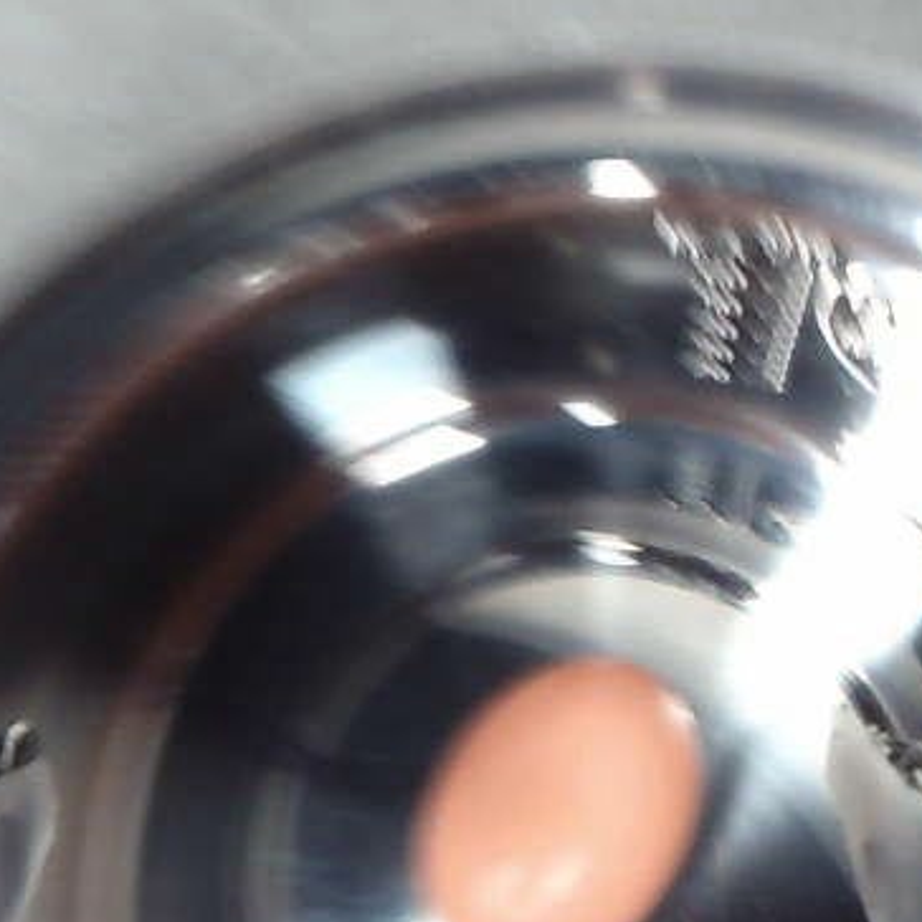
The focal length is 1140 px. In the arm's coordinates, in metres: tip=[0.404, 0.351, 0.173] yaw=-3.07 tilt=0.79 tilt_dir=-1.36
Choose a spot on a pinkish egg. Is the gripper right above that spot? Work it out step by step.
Pinkish egg: pixel (558, 816)
Spot straight below the gripper: (493, 839)
Error right in the picture ≈ 0.011 m
Error up in the picture ≈ 0.003 m
Picture right, in the arm's axes = (cos(yaw), sin(yaw)) = (cos(-3.07), sin(-3.07)) = (-0.997, -0.072)
Picture up, in the arm's axes = (-sin(yaw), cos(yaw)) = (0.072, -0.997)
Move = error right × picture right + error up × picture up = 0.011 × (-0.997, -0.072) + 0.003 × (0.072, -0.997) = (-0.011, -0.004) m
Goal = tip + move = (0.404, 0.351) + (-0.011, -0.004) = (0.393, 0.347) m
Length of the move = √((-0.011)² + (-0.004)²) = 0.012 m
Lined up (within 0.02 m)? 0.012 < 0.02, so yes
